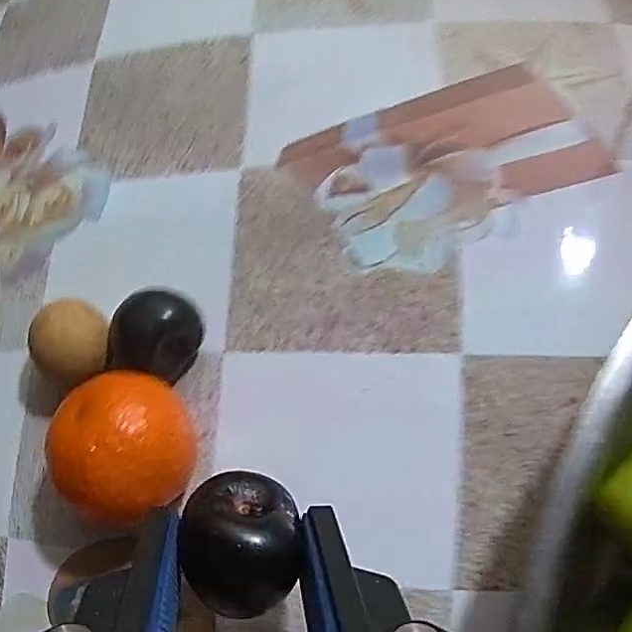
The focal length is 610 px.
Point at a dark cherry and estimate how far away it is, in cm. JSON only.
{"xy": [237, 540], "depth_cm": 11.0}
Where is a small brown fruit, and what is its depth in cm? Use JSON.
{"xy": [67, 338], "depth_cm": 16.7}
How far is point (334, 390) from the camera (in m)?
0.16
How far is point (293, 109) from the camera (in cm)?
18.9
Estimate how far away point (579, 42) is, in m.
0.16
